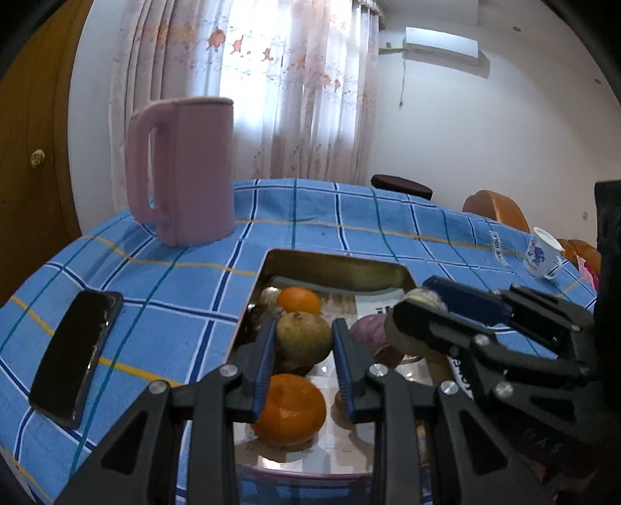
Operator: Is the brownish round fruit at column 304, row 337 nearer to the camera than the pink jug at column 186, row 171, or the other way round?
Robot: The brownish round fruit.
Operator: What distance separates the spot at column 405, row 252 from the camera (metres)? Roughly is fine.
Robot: 0.36 metres.
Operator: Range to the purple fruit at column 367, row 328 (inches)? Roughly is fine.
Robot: 6 inches.
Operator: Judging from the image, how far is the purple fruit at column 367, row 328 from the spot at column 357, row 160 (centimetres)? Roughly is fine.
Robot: 234 centimetres.
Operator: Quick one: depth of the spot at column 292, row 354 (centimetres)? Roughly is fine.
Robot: 10 centimetres.
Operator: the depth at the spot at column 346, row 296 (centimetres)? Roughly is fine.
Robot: 25 centimetres.
